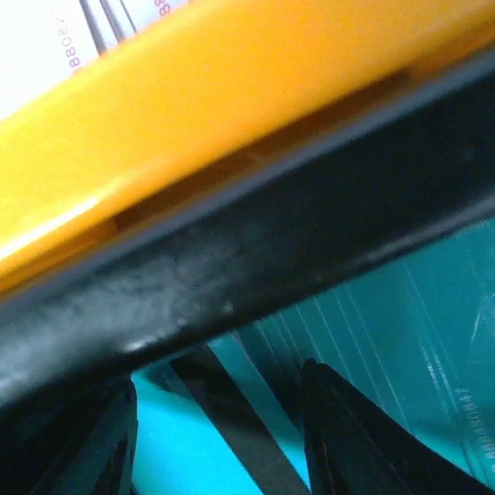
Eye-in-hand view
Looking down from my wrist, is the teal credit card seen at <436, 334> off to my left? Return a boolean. False
